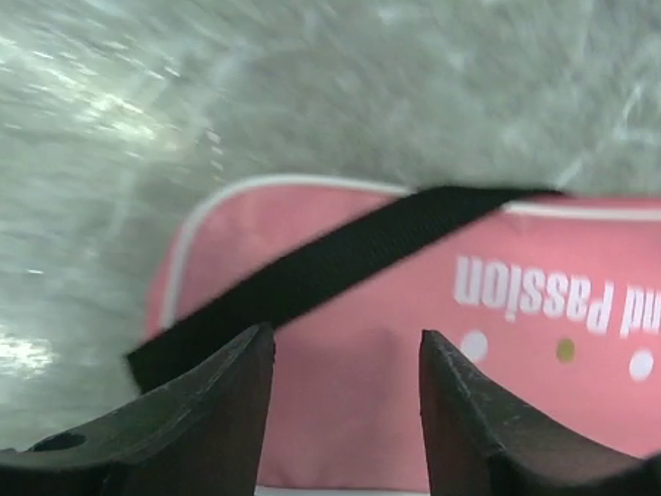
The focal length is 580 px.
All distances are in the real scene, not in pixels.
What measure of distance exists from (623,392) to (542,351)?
0.04 metres

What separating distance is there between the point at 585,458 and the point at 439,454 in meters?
0.04

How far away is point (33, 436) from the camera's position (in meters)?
0.18

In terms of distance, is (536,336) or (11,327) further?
(536,336)

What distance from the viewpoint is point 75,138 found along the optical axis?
17.6 cm

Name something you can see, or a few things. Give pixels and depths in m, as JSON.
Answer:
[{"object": "black strap", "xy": [328, 261], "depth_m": 0.171}]

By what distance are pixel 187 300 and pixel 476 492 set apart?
0.11 metres

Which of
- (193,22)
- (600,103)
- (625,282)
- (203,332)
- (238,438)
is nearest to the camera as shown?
(238,438)

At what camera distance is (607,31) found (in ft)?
0.78

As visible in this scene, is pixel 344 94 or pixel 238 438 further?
pixel 344 94

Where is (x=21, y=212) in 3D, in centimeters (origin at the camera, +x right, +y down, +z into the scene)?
(-8.9, -1.0, 17.2)

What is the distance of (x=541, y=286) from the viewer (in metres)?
0.20

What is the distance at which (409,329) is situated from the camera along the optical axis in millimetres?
180

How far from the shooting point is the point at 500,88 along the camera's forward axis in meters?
0.22

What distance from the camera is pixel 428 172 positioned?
21.5cm

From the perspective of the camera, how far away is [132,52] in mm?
180

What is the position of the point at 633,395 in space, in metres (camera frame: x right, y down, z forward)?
(0.116, 0.057, 0.210)

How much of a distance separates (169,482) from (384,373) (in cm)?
11.1
